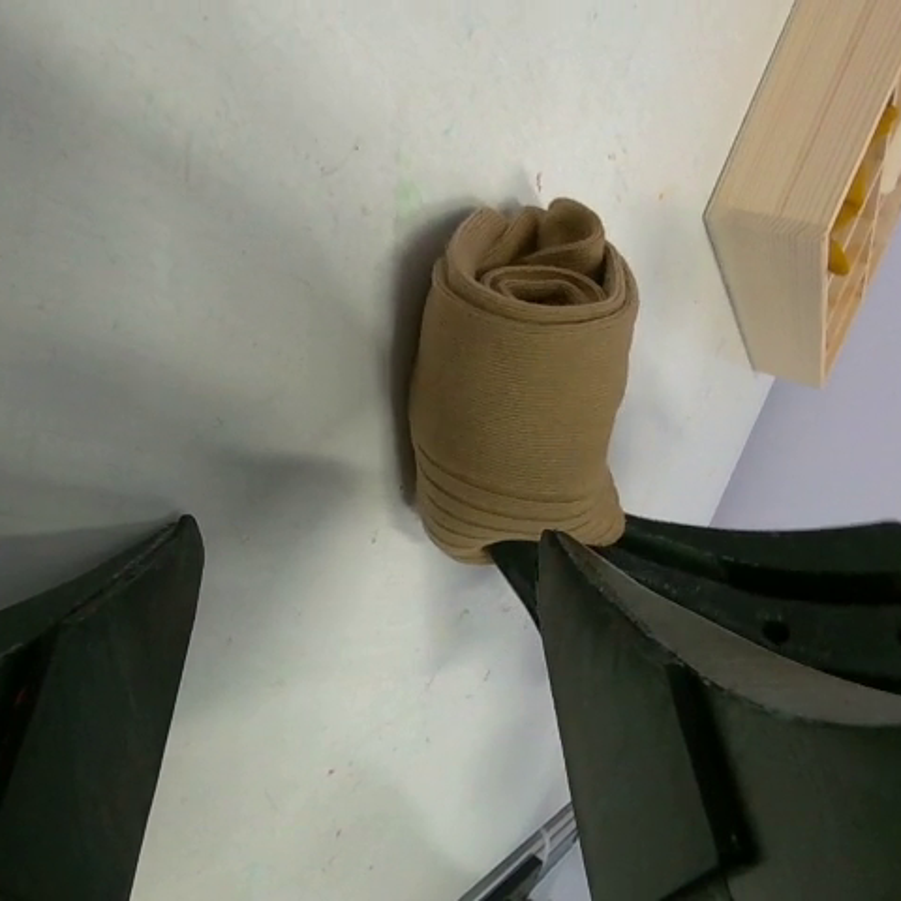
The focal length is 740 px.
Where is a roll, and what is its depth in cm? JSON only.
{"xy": [526, 385], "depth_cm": 16.4}
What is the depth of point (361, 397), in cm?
18.3
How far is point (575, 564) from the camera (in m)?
0.121
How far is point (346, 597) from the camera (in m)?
0.214
